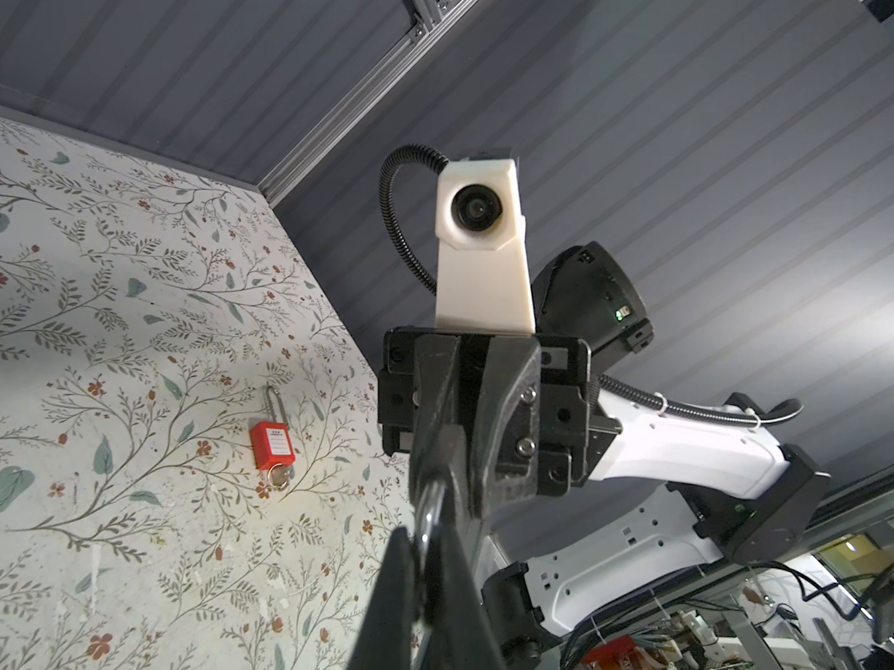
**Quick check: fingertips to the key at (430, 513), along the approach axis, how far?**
Roughly 0.7 centimeters ahead of the tips.

